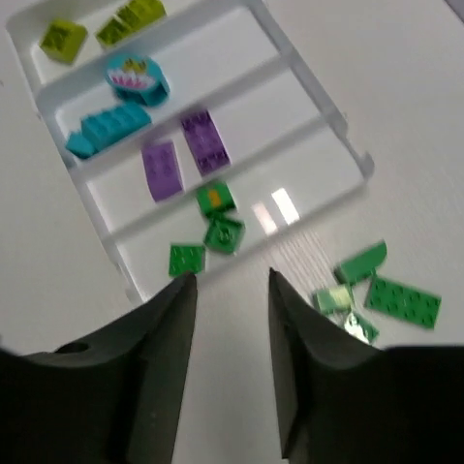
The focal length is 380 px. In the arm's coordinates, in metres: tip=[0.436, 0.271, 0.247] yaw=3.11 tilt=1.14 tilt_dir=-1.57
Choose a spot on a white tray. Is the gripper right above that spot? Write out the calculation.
White tray: at (230, 64)
Spot straight below the gripper: (259, 313)
Error right in the picture ~ -0.033 m
Error up in the picture ~ 0.273 m
Picture right, in the arm's axes = (cos(yaw), sin(yaw)) = (cos(3.11), sin(3.11)) = (-1.000, 0.032)
Picture up, in the arm's axes = (-sin(yaw), cos(yaw)) = (-0.032, -1.000)
Move = error right * picture right + error up * picture up = -0.033 * (-1.000, 0.032) + 0.273 * (-0.032, -1.000) = (0.024, -0.274) m
Target = tip + move = (0.436, 0.271) + (0.024, -0.274) = (0.460, -0.003) m
Length of the move = sqrt(0.024**2 + (-0.274)**2) = 0.275 m
Lined up (within 0.02 m)? 0.275 >= 0.02, so no
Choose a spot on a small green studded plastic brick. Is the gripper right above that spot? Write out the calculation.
Small green studded plastic brick: at (406, 303)
Spot straight below the gripper: (259, 313)
Error right in the picture ~ 0.137 m
Error up in the picture ~ 0.008 m
Picture right, in the arm's axes = (cos(yaw), sin(yaw)) = (cos(3.11), sin(3.11)) = (-1.000, 0.032)
Picture up, in the arm's axes = (-sin(yaw), cos(yaw)) = (-0.032, -1.000)
Move = error right * picture right + error up * picture up = 0.137 * (-1.000, 0.032) + 0.008 * (-0.032, -1.000) = (-0.137, -0.004) m
Target = tip + move = (0.436, 0.271) + (-0.137, -0.004) = (0.299, 0.267) m
Length of the move = sqrt((-0.137)**2 + (-0.004)**2) = 0.137 m
Lined up (within 0.02 m)? 0.137 >= 0.02, so no
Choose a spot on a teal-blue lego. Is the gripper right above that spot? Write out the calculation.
Teal-blue lego: at (78, 144)
Spot straight below the gripper: (259, 313)
Error right in the picture ~ -0.183 m
Error up in the picture ~ 0.166 m
Picture right, in the arm's axes = (cos(yaw), sin(yaw)) = (cos(3.11), sin(3.11)) = (-1.000, 0.032)
Picture up, in the arm's axes = (-sin(yaw), cos(yaw)) = (-0.032, -1.000)
Move = error right * picture right + error up * picture up = -0.183 * (-1.000, 0.032) + 0.166 * (-0.032, -1.000) = (0.178, -0.172) m
Target = tip + move = (0.436, 0.271) + (0.178, -0.172) = (0.614, 0.099) m
Length of the move = sqrt(0.178**2 + (-0.172)**2) = 0.248 m
Lined up (within 0.02 m)? 0.248 >= 0.02, so no
